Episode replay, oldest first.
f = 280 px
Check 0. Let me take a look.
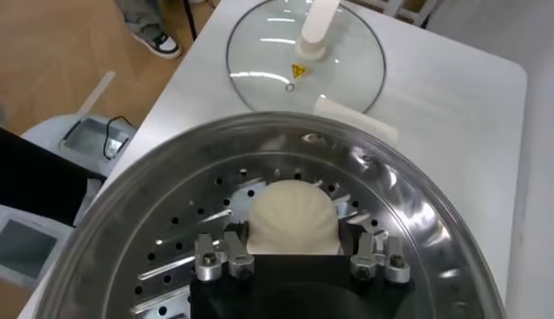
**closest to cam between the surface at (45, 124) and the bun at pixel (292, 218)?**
bun at pixel (292, 218)

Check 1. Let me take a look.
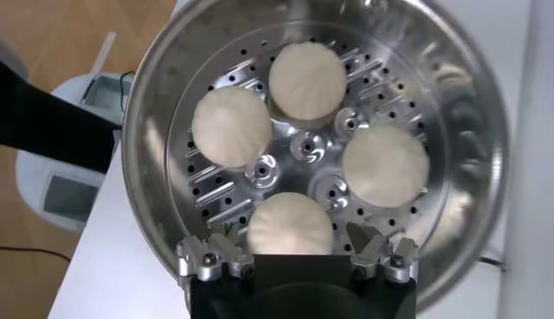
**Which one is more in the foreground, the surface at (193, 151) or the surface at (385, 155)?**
surface at (385, 155)

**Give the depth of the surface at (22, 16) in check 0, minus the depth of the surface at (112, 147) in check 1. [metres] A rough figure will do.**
0.50

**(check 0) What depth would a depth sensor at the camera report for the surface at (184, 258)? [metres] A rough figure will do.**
0.25

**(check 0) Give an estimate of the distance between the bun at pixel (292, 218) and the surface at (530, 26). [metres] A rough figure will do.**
0.69

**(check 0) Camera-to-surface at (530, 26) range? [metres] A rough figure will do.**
0.58

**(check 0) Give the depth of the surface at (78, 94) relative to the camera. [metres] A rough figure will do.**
1.29

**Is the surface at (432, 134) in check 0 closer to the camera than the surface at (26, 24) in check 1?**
Yes.

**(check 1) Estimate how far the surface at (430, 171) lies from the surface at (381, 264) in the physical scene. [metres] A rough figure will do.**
0.15

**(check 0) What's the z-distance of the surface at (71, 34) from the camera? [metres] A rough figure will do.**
1.40

